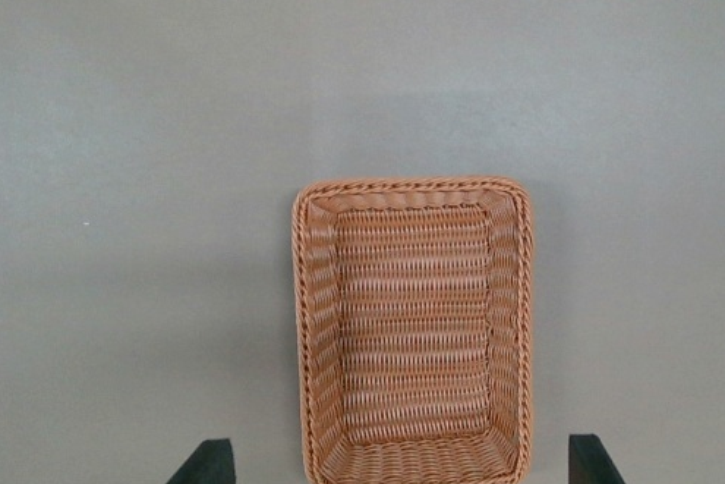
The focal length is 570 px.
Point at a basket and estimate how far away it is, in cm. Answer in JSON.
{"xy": [412, 267], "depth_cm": 63.7}
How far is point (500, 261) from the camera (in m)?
0.618
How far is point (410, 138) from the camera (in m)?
0.620
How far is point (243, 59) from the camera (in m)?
0.602
